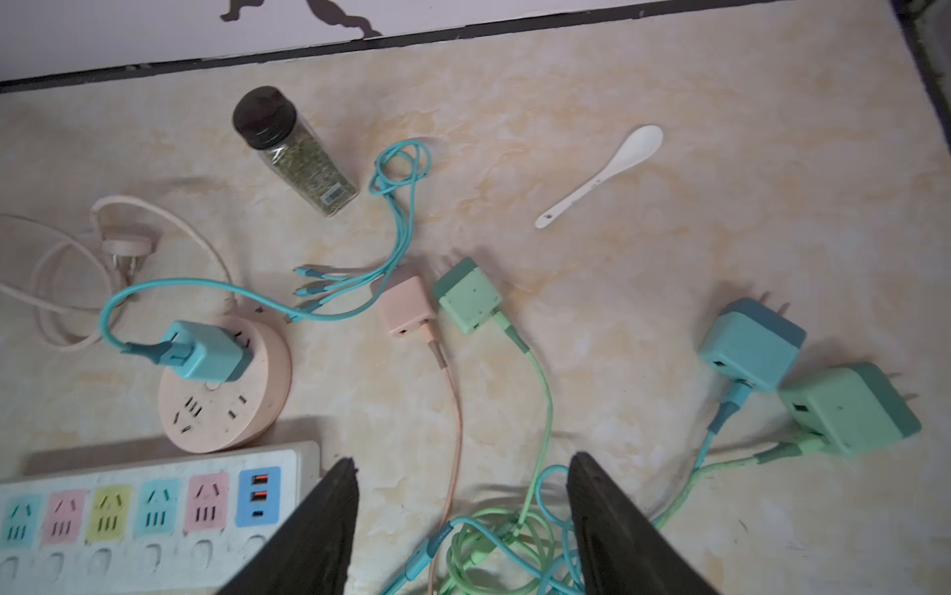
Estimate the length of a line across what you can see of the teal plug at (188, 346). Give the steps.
Physical size ~ 3.7 cm
Opposite edges: (183, 378), (192, 322)
Apparent size = sqrt((192 - 183)**2 + (378 - 322)**2) = 57 px
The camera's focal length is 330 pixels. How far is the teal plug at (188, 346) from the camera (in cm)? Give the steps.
Distance from the camera = focal length * physical size / apparent size = 330 * 3.7 / 57 = 21.4 cm
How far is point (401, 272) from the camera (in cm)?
27.2
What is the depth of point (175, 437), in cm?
26.2
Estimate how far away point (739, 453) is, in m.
0.223
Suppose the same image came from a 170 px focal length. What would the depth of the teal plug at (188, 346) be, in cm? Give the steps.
Distance from the camera = focal length * physical size / apparent size = 170 * 3.7 / 57 = 11.0 cm
